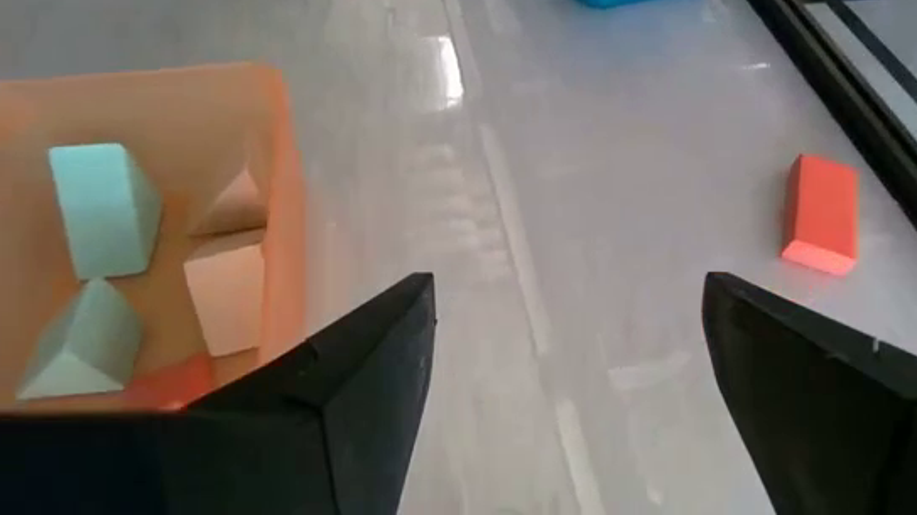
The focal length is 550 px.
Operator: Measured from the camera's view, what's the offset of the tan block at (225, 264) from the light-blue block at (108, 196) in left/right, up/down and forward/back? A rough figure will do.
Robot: Right 60 mm, down 27 mm, back 17 mm
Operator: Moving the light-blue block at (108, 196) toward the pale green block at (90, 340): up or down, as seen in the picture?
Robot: Down
